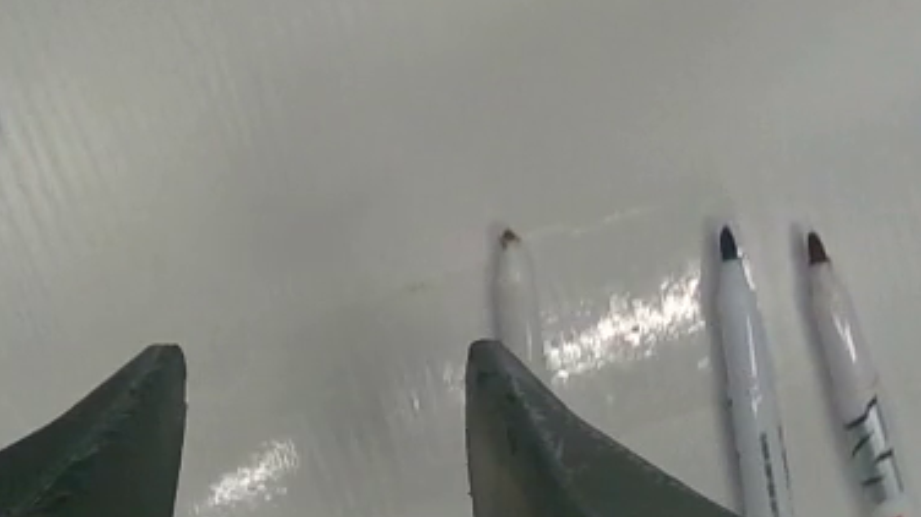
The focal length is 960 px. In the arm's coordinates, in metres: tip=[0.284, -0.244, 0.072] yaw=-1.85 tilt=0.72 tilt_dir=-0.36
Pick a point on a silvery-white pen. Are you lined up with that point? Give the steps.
Silvery-white pen: at (748, 366)
Where the gripper would land if lowered vertically: (317, 293)
Offset right in the image ≈ 0.092 m
Offset up in the image ≈ -0.016 m
Image right, in the arm's axes = (cos(yaw), sin(yaw)) = (cos(-1.85), sin(-1.85)) = (-0.276, -0.961)
Image up, in the arm's axes = (-sin(yaw), cos(yaw)) = (0.961, -0.276)
Move = offset right × image right + offset up × image up = 0.092 × (-0.276, -0.961) + (-0.016) × (0.961, -0.276) = (-0.041, -0.084) m
New position = tip + move = (0.284, -0.244) + (-0.041, -0.084) = (0.243, -0.328) m
Distance to move = √((-0.041)² + (-0.084)²) = 0.093 m
Lined up (within 0.02 m)? 0.093 ≥ 0.02, so no
